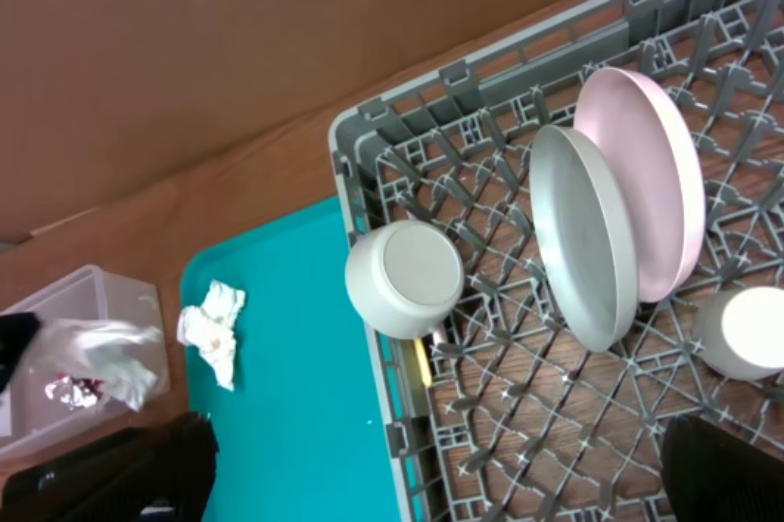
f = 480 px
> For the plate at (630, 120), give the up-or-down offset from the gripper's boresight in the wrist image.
0.018m up
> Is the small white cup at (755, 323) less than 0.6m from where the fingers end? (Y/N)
Y
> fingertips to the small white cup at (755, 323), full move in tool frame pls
0.221m right, 0.106m down and 0.215m forward
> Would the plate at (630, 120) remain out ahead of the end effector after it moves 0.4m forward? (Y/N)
N
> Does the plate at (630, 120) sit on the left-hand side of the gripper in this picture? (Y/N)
N
